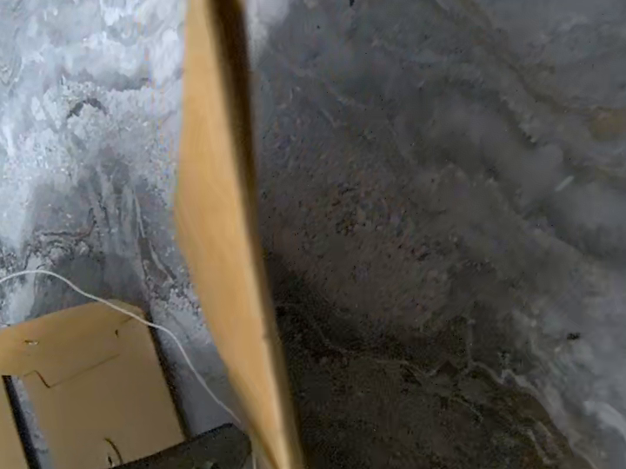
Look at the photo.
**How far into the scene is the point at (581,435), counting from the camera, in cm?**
14.5 cm

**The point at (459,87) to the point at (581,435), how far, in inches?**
3.6 in

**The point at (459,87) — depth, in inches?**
6.2 in

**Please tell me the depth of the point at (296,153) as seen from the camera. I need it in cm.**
20.2 cm

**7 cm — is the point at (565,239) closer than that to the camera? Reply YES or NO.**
NO

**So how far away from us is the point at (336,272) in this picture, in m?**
0.197 m

